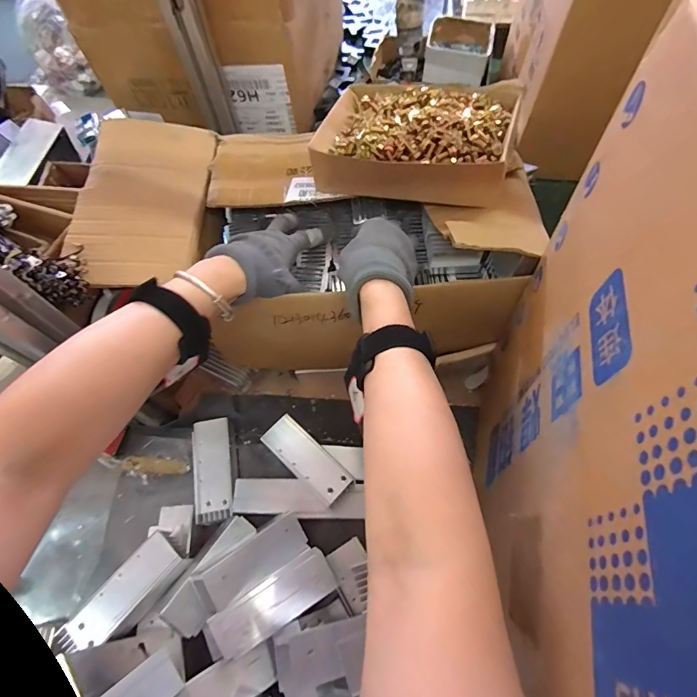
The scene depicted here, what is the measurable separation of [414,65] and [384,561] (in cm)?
77.2

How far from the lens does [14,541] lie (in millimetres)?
232

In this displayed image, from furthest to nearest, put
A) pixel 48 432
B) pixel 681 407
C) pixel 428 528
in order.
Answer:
pixel 48 432
pixel 428 528
pixel 681 407

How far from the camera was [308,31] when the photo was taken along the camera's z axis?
614 millimetres

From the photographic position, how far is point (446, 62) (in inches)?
28.22

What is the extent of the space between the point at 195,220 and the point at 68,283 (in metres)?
0.14

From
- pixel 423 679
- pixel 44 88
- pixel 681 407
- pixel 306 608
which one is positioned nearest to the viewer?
pixel 681 407

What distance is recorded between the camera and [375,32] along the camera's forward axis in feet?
2.78

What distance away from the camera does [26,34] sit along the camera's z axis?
798mm

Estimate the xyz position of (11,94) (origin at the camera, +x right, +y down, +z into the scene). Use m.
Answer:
(-0.542, -0.409, 0.666)

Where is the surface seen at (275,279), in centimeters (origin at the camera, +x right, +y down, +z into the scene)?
(-7.0, -6.6, 39.7)

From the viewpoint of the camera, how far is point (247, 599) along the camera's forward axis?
35.6 centimetres

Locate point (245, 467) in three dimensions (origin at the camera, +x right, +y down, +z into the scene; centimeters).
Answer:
(-12.3, 14.2, 49.5)

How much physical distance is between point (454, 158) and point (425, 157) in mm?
27

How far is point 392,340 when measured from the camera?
0.996ft

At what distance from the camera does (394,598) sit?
20.6cm

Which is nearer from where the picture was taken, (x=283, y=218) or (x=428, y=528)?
(x=428, y=528)

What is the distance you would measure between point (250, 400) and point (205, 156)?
0.30 m

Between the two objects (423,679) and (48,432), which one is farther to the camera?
(48,432)

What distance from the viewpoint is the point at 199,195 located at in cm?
47.7

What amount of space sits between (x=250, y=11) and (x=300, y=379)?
480 millimetres

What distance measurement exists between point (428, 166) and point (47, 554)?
0.57 metres
